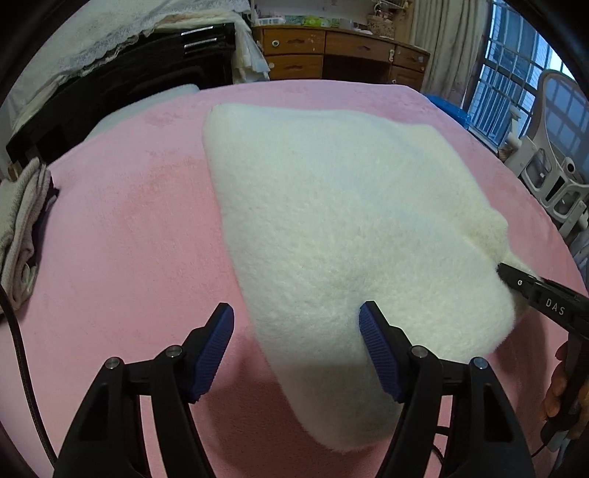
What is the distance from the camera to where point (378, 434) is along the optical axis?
9.4 centimetres

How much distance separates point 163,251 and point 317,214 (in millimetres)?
159

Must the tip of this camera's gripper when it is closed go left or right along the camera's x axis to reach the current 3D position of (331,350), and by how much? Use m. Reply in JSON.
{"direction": "right", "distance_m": 0.022}

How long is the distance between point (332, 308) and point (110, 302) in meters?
0.215

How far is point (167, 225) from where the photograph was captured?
223 millimetres

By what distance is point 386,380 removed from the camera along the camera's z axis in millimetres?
69

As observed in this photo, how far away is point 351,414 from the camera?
0.335ft

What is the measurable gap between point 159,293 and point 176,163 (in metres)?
0.198

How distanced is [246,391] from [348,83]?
2.440 feet

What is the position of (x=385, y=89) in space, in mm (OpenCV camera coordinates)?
(291, -506, 541)

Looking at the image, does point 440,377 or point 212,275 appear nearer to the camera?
point 440,377

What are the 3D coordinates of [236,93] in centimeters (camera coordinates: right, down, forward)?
(-13.4, -36.8, 43.2)

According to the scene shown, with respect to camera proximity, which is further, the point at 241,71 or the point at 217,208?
the point at 241,71

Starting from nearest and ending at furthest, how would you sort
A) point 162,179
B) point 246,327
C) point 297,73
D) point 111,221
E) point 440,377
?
point 440,377 < point 246,327 < point 111,221 < point 162,179 < point 297,73

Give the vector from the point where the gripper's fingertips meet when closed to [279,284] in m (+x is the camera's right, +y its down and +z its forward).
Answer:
(-0.008, -0.013, 0.008)

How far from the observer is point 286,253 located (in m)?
0.146

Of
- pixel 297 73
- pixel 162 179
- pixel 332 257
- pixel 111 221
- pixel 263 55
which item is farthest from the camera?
pixel 297 73

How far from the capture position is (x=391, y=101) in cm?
47.4

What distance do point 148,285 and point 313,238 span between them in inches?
6.42

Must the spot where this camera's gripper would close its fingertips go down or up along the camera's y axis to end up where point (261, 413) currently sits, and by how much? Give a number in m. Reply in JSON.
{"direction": "down", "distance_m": 0.086}

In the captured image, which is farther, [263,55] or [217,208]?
[263,55]

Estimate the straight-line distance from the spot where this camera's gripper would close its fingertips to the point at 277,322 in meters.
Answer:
0.013

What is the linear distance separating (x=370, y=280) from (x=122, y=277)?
23.5cm

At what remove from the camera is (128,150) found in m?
0.312

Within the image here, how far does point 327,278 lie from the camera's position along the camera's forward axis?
0.137 meters

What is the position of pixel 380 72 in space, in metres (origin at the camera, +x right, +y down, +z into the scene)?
(0.577, -1.161, 1.069)

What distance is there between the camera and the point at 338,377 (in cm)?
11.2
